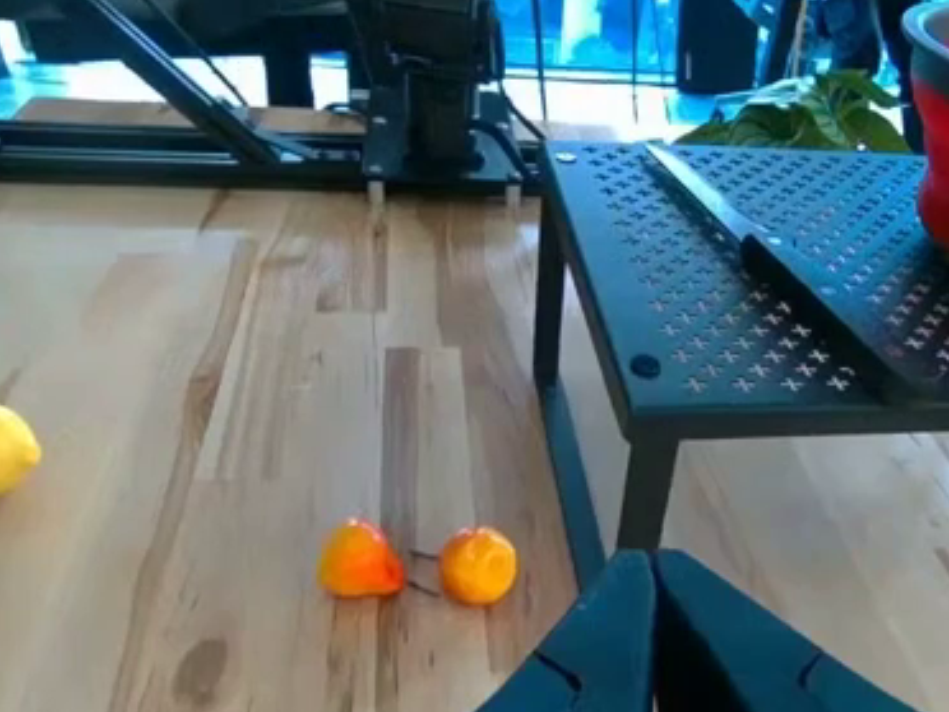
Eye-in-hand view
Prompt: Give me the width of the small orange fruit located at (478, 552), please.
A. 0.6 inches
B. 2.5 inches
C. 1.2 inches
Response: C

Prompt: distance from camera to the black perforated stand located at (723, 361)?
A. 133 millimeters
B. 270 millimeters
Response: B

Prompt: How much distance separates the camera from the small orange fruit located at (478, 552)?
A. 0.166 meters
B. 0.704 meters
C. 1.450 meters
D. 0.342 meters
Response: D

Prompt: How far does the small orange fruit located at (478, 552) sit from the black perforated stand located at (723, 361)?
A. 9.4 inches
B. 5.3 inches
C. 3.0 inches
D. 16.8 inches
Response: B

